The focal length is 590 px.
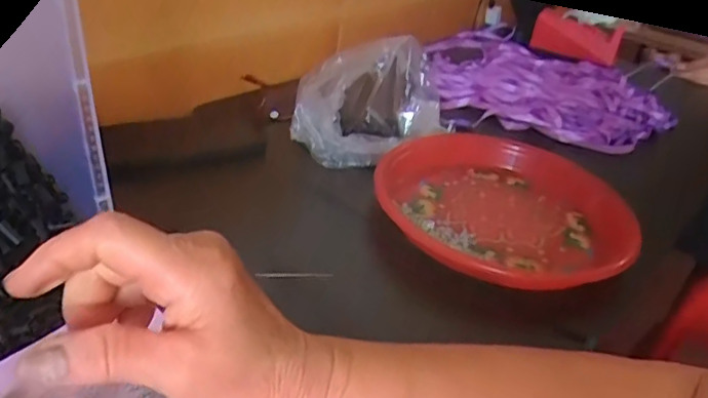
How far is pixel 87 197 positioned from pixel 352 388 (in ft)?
0.735

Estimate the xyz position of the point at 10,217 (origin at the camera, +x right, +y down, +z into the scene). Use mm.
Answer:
(-229, 13, 394)

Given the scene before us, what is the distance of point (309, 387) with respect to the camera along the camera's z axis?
10.19 inches

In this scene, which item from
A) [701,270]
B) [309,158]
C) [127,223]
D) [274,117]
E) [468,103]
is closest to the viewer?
[127,223]

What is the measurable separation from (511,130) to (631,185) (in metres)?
0.256

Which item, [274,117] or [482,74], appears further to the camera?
[482,74]

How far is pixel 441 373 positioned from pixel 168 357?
13.7 cm

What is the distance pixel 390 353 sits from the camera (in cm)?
29.6

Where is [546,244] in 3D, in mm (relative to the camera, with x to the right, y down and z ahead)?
(169, 40, 519)

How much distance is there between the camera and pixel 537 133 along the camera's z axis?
0.739m

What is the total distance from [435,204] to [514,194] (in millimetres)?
86

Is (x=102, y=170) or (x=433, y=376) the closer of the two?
(x=433, y=376)

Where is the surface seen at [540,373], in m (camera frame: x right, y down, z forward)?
(0.101, 0.095, 0.319)

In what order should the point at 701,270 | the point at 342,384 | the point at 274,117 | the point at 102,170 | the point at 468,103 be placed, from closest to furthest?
the point at 342,384
the point at 102,170
the point at 274,117
the point at 468,103
the point at 701,270

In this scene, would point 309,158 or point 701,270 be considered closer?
point 309,158

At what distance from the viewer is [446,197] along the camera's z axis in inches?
22.72

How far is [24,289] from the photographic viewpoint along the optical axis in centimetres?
24.3

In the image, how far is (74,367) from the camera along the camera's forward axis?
231 mm

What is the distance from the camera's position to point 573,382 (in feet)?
1.037

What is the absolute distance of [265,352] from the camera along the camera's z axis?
245 millimetres

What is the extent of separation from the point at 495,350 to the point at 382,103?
1.232 ft

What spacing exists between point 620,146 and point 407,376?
57.2cm

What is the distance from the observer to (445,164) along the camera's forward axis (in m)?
0.675
